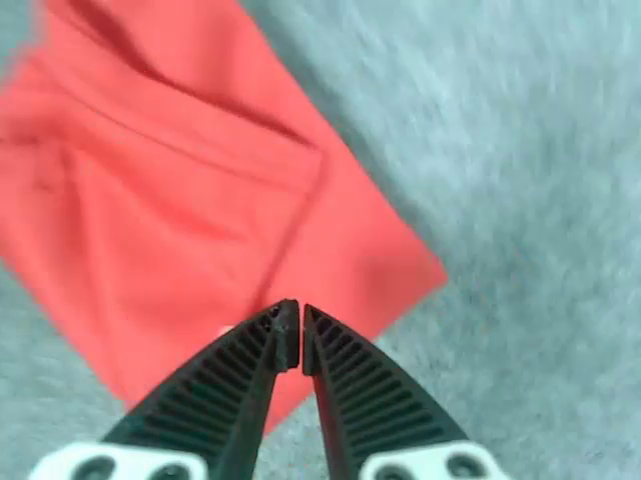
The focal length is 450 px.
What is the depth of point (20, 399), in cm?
18.9
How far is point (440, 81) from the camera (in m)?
0.188
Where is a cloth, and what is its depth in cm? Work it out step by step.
Pixel: (181, 194)
Opposite edges: (38, 300), (304, 95)
Apparent span = √((304 - 38)² + (300 - 95)²) = 336 px
True span ≈ 13.3 cm
Depth = focal length × true span / apparent span = 450 × 13.3 / 336 = 17.8 cm
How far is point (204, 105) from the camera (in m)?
0.176
